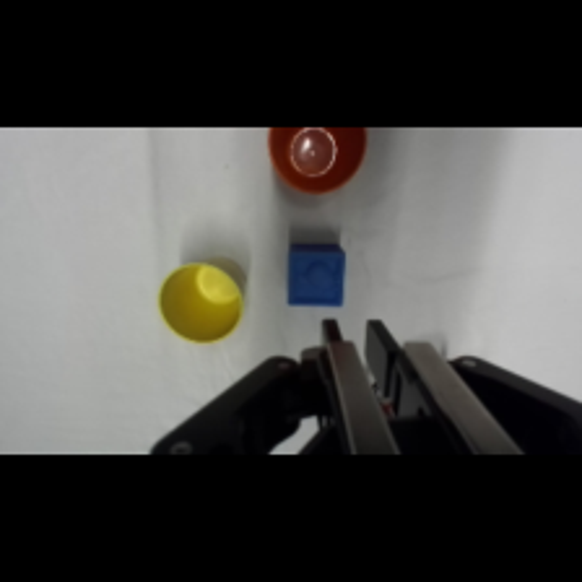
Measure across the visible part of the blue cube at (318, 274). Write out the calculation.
Actual size: about 5.6 cm
Edge pixels: (289, 274), (344, 274)
Apparent size = 344 - 289 = 55 px
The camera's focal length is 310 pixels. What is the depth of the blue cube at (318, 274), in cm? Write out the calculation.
Distance = focal length * actual size / apparent size = 310 * 5.6 / 55 = 31.6 cm
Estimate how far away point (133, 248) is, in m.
0.362
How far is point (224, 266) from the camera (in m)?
0.318
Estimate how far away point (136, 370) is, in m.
0.409
